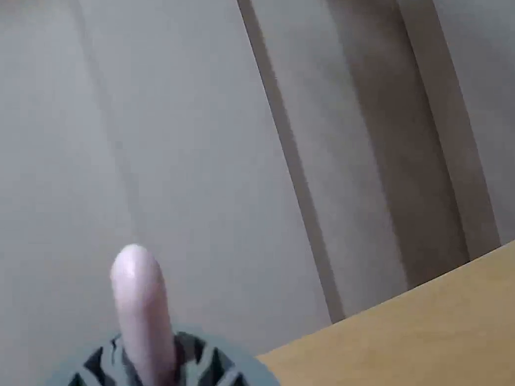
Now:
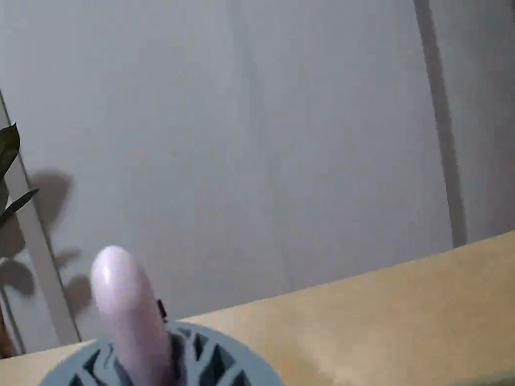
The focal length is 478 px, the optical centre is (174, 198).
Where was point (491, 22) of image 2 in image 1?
[342, 124]
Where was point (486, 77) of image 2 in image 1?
[343, 172]
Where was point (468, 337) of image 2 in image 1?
out of view
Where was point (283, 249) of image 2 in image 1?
hidden
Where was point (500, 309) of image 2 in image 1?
[352, 384]
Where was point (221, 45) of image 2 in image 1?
[100, 156]
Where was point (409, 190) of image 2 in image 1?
[286, 282]
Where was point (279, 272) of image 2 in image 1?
hidden
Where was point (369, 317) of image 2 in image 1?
out of view
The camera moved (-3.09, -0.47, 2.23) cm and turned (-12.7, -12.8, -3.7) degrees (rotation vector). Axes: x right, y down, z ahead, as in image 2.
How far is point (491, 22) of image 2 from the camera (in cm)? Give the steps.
Match in image 1: (342, 124)
Lens distortion: too large to triangulate
Depth by eye ≈ 167.7 cm
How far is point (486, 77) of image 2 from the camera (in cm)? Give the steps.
Match in image 1: (343, 172)
Lens distortion: too large to triangulate
Depth by eye ≈ 171.7 cm
